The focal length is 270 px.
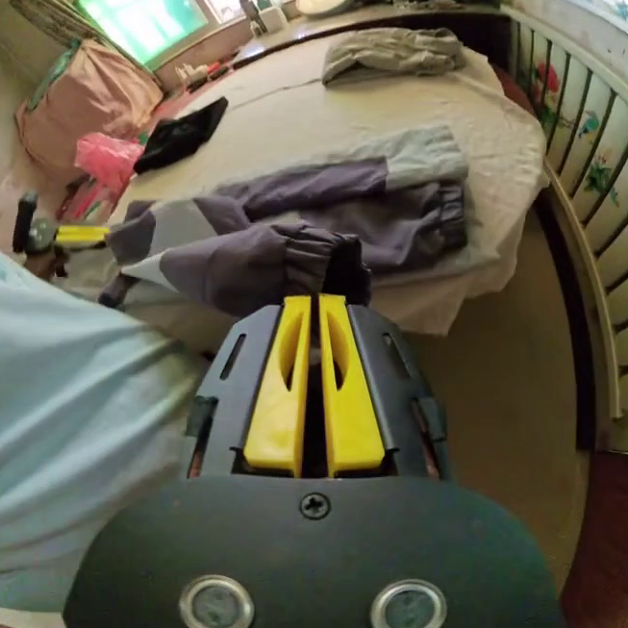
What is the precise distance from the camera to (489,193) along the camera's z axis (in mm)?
337

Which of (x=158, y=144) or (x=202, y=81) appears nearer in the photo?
(x=158, y=144)

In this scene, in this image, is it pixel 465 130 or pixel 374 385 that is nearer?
pixel 374 385

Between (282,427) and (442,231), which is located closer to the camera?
(282,427)

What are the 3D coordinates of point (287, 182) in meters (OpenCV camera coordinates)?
(-0.048, -0.233, 0.440)

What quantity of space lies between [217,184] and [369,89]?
452mm

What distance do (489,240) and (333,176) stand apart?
0.858ft

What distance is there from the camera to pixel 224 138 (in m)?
0.65

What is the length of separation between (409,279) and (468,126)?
0.37 meters

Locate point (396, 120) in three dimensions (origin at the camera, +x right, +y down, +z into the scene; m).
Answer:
(0.174, -0.397, 0.452)

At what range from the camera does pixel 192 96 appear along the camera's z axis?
116.0cm

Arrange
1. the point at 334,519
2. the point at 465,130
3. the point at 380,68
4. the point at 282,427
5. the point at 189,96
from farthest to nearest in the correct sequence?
the point at 189,96 > the point at 380,68 > the point at 465,130 > the point at 282,427 > the point at 334,519

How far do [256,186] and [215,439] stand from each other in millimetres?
488

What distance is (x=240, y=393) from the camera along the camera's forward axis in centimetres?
7.5

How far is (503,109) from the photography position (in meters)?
0.37

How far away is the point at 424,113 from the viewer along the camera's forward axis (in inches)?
17.19

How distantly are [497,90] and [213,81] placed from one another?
60.38 inches

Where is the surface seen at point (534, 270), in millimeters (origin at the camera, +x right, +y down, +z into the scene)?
(914, -166, 881)

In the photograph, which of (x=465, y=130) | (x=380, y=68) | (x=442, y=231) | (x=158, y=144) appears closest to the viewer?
(x=442, y=231)

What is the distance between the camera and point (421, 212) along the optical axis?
1.053 ft

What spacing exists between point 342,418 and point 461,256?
30.6cm

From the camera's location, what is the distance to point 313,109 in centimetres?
55.8

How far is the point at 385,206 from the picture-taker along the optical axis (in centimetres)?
35.1
